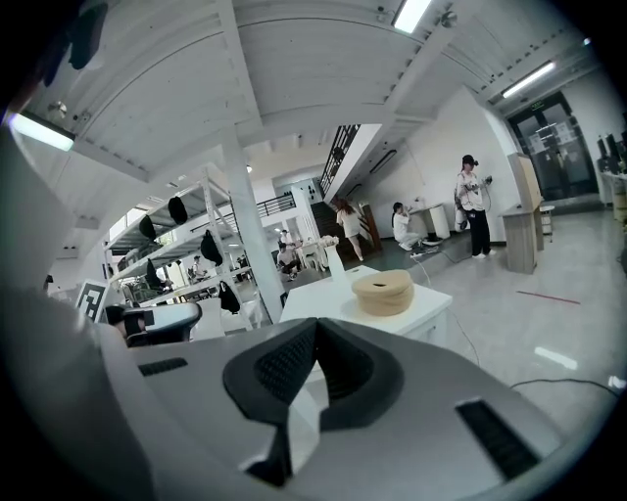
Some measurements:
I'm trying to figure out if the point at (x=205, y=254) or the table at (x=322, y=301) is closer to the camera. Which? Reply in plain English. In this photo, of the point at (x=205, y=254) and the table at (x=322, y=301), the one closer to the camera is the table at (x=322, y=301).
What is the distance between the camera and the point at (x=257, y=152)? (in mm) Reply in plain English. From the lens, the point at (x=257, y=152) is about 5857 mm away.
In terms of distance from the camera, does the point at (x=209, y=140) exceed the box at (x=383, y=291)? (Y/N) Y
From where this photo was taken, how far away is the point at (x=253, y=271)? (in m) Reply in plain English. The estimated depth of the point at (x=253, y=271) from the camera is 1.45 m.
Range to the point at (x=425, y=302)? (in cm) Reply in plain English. The camera is separated from the point at (x=425, y=302) by 38 cm.
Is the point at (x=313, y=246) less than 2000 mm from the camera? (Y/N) N
